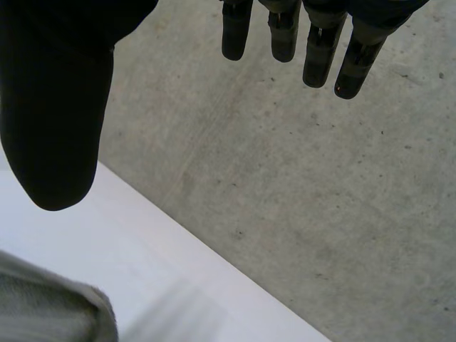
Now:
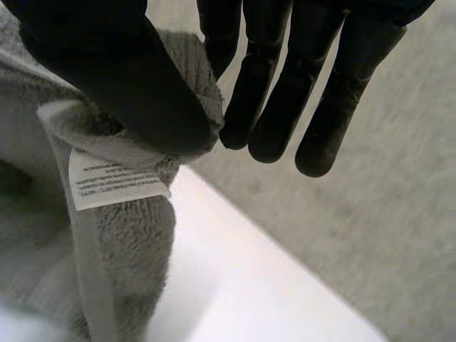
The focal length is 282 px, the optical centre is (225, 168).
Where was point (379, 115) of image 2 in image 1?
[346, 159]
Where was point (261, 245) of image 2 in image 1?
[248, 294]
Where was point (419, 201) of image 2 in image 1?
[393, 239]
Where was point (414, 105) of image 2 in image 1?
[377, 149]
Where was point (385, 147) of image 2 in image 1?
[355, 190]
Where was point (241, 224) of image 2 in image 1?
[226, 274]
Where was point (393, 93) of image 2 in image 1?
[357, 139]
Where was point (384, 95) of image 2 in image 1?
[349, 142]
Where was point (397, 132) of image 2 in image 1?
[365, 174]
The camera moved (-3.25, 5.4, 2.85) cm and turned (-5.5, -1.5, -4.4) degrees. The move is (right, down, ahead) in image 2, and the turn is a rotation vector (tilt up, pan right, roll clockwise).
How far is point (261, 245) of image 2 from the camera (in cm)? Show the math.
Match in image 1: (248, 294)
Lens distortion: small
With the camera's turn undone = (248, 294) rotated by (5.5, 1.5, 4.4) degrees = (246, 265)
Disparity in y = 265 - 245 = 20 px
Pixels from centre = 265 - 168 = 97 px
Depth = (focal length * move down - pixels from centre * move ahead) / disparity = (282 * 5.4 - 97 * 2.85) / 20 = (1522.8 - 276.45) / 20 = 1246.35 / 20 = 62.3 cm
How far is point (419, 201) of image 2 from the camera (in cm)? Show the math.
Match in image 1: (393, 239)
Lens distortion: small
With the camera's turn undone = (393, 239) rotated by (5.5, 1.5, 4.4) degrees = (394, 224)
Disparity in x = 394 - 419 = -25 px
Pixels from centre = 394 - 225 = 169 px
Depth = (focal length * move right - pixels from centre * move ahead) / disparity = (282 * (-3.25) - 169 * 2.85) / (-25) = (-916.5 - 481.65) / (-25) = -1398.15 / (-25) = 55.9 cm
